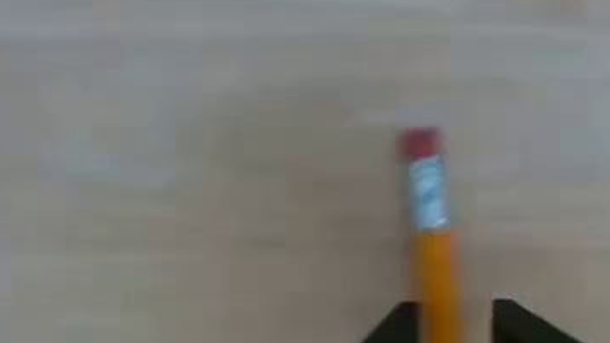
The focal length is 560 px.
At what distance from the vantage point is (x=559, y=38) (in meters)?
0.11

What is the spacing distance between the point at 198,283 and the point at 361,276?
32 mm

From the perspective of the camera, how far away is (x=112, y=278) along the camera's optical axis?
11.4cm

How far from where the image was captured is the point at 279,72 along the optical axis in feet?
0.37

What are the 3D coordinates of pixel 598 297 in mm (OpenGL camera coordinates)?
(66, -28, -114)

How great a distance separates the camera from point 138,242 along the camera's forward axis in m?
0.11

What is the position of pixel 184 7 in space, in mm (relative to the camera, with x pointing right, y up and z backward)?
(-21, 30, -111)

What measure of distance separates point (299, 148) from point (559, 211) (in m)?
0.06

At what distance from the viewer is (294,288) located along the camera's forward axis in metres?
0.11

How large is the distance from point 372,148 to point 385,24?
2.4 centimetres

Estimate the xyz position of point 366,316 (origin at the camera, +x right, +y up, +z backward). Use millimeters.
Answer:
(13, -30, -114)

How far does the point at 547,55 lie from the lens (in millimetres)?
111

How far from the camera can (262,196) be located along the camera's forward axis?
4.44 inches

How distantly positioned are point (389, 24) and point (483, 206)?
0.136ft

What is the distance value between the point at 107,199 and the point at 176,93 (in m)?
0.02

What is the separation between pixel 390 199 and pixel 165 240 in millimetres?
45

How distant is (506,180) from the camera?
0.369 feet

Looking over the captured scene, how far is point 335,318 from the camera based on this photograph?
0.11 meters
